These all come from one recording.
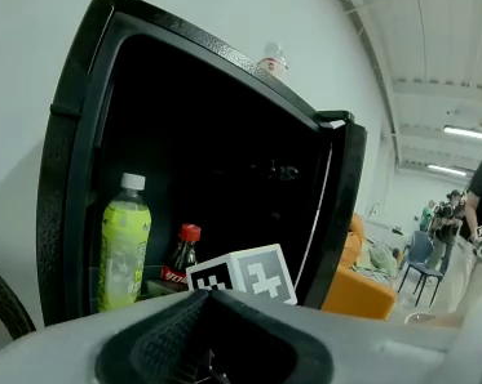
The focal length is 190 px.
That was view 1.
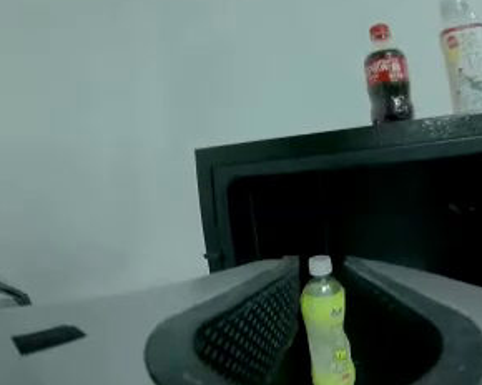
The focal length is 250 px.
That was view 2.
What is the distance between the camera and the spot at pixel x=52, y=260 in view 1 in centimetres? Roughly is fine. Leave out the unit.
10
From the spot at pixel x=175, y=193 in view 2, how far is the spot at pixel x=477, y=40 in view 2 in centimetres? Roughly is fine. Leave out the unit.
81
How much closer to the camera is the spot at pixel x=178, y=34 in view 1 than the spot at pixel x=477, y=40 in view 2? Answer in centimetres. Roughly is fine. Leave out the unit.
3
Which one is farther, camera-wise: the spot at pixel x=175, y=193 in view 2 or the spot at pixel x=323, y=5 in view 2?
spot at pixel x=175, y=193 in view 2
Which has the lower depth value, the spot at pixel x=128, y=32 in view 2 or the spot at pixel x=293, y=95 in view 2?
spot at pixel x=293, y=95 in view 2
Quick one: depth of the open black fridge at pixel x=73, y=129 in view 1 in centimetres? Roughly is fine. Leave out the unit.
10
